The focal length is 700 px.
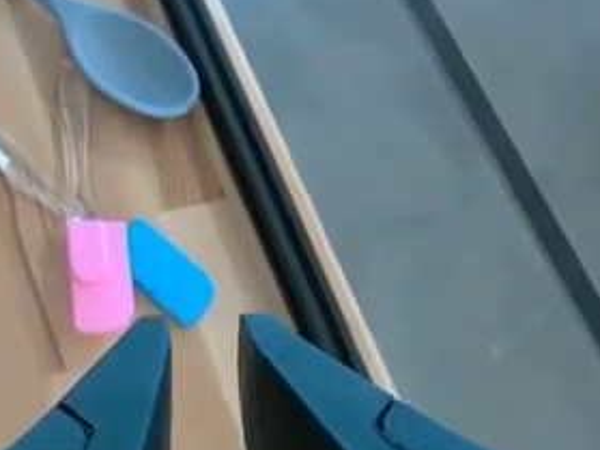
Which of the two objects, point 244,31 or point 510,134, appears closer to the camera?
point 244,31

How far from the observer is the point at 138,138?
399 mm

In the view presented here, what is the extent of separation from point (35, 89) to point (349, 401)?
1.170ft

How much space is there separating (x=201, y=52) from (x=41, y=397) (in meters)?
0.22

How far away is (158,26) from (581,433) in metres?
1.37

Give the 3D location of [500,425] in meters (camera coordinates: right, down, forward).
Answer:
(0.371, 0.384, 1.449)

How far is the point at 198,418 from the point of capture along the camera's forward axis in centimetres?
35.0

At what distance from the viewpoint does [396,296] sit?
4.811 feet

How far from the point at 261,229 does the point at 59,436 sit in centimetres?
34.4

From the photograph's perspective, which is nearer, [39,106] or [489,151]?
[39,106]

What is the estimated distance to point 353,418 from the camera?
7.5cm

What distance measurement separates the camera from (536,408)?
150.5 centimetres

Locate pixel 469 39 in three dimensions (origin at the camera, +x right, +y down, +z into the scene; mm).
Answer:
(408, -462, 1884)

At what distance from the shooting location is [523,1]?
203.5cm

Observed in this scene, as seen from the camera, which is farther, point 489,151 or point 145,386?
point 489,151

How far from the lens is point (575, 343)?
1.62 m

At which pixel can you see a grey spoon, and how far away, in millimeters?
(108, 48), 397 millimeters

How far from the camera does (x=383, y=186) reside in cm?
156.9
